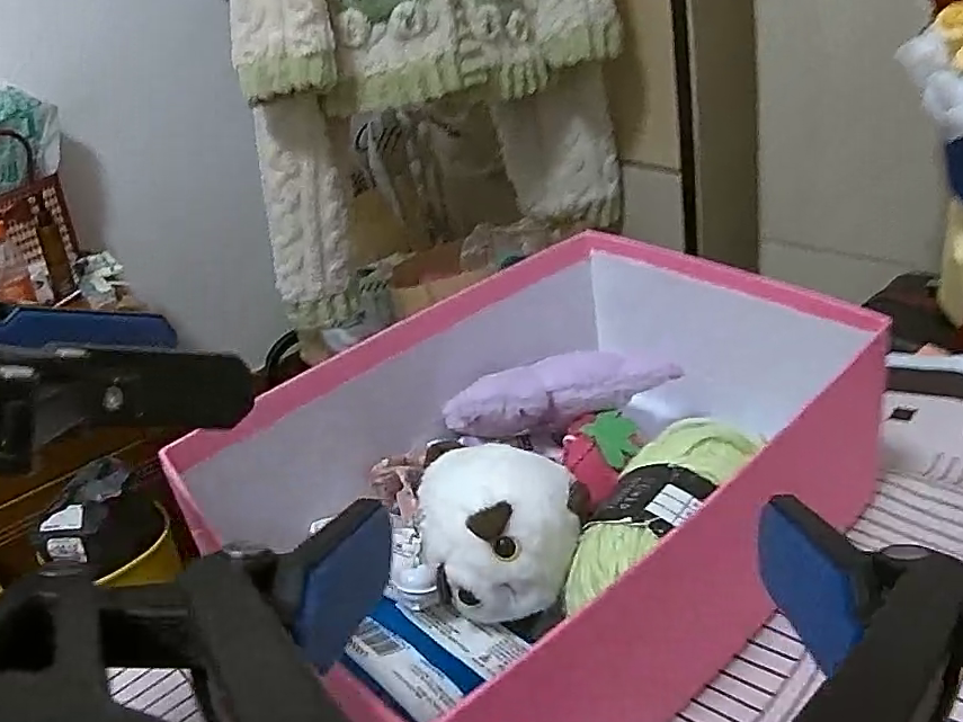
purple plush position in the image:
(555, 391)
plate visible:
No.
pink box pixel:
(674, 627)
